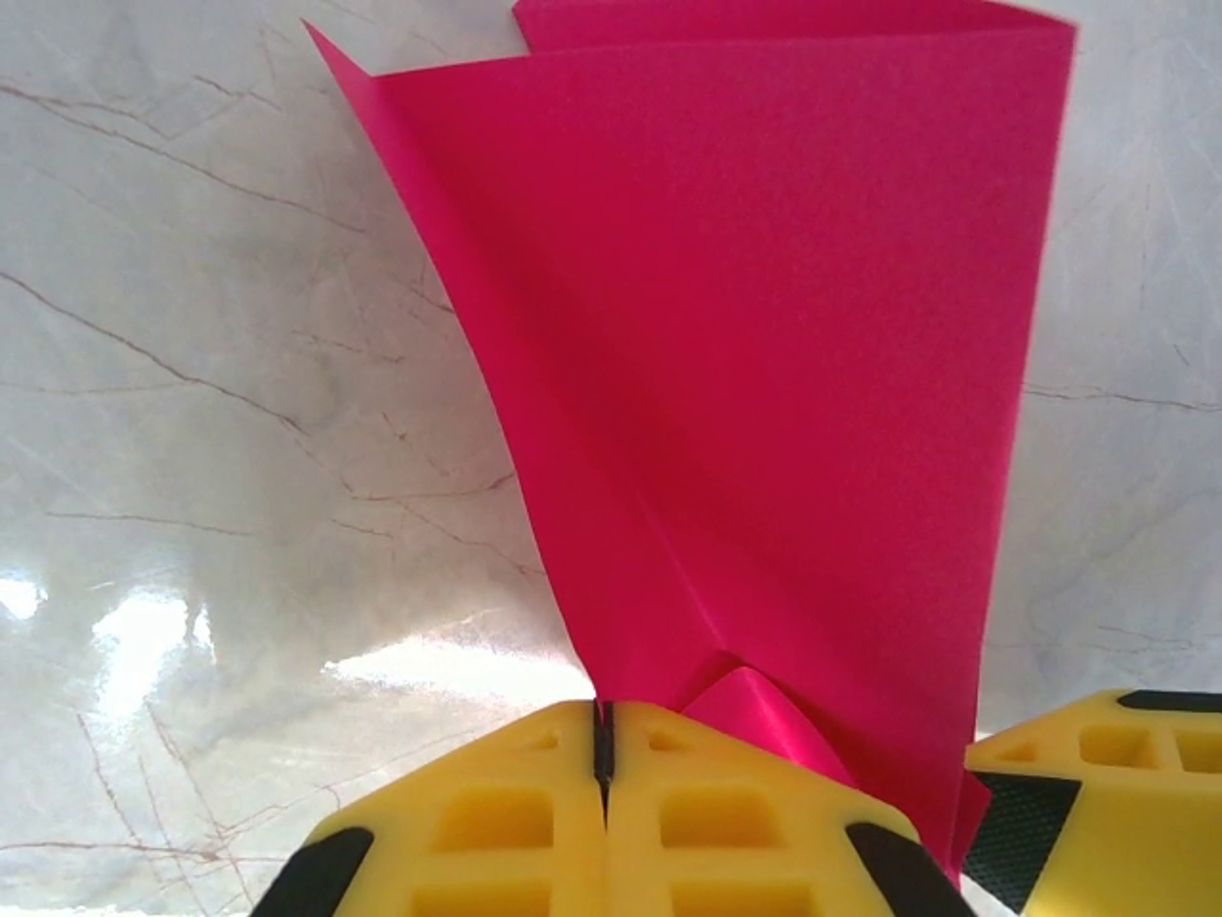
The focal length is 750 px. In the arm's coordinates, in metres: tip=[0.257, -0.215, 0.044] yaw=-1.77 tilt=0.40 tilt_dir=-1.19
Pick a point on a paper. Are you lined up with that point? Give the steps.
Paper: pixel (732, 234)
Where the gripper would land: (545, 643)
Offset right in the image ≈ 0.019 m
Offset up in the image ≈ 0.062 m
Image right, in the arm's axes = (cos(yaw), sin(yaw)) = (cos(-1.77), sin(-1.77)) = (-0.198, -0.980)
Image up, in the arm's axes = (-sin(yaw), cos(yaw)) = (0.980, -0.198)
Move = offset right · image right + offset up · image up = 0.019 · (-0.198, -0.980) + 0.062 · (0.980, -0.198) = (0.057, -0.031) m
Goal = tip + move = (0.257, -0.215) + (0.057, -0.031) = (0.314, -0.246) m
Length of the move = √(0.057² + (-0.031)²) = 0.065 m
Lined up (within 0.02 m)? 0.065 ≥ 0.02, so no
